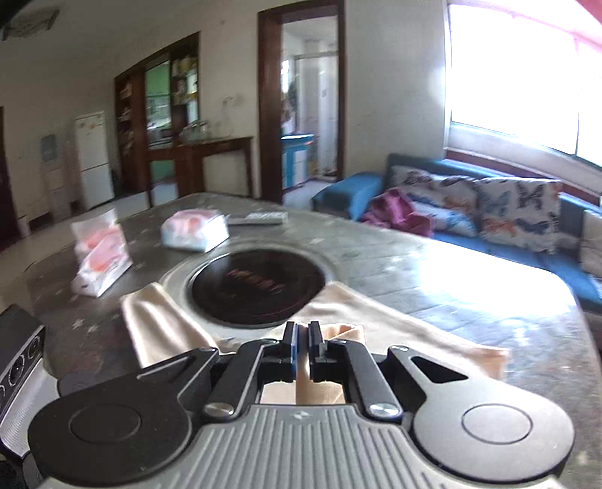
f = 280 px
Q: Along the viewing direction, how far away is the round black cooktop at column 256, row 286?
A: Approx. 46 centimetres.
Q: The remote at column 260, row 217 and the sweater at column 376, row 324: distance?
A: Approx. 43 centimetres.
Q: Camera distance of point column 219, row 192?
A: Approx. 282 centimetres.
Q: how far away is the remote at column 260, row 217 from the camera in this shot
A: Approx. 68 centimetres.
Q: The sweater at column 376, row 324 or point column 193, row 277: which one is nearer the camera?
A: The sweater at column 376, row 324.
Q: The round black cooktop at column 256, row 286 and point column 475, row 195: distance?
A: Approx. 165 centimetres.
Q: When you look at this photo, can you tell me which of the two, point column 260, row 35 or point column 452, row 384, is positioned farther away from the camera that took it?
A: Point column 260, row 35.
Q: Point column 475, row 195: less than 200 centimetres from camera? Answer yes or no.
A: Yes.
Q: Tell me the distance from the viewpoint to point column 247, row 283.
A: Approx. 46 centimetres.
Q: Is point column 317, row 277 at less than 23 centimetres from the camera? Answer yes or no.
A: No.
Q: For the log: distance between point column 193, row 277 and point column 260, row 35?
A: Approx. 253 centimetres.
